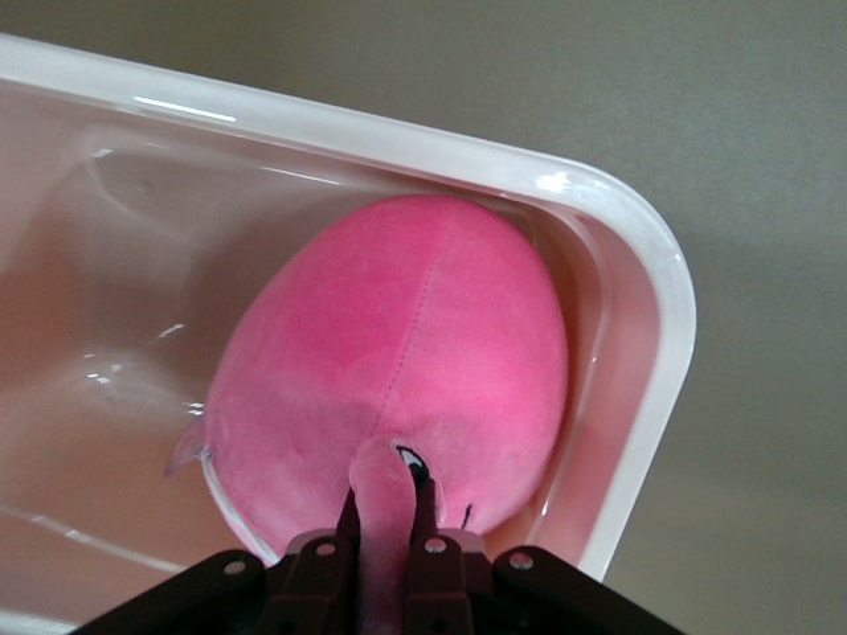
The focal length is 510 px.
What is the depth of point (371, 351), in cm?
17.6
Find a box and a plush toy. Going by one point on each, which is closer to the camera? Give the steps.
Box: at (160, 191), depth ≈ 29.9 cm
Plush toy: at (404, 343), depth ≈ 17.7 cm
Comparison: 17.7 < 29.9
Answer: plush toy
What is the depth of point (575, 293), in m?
0.276
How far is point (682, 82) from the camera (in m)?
0.274
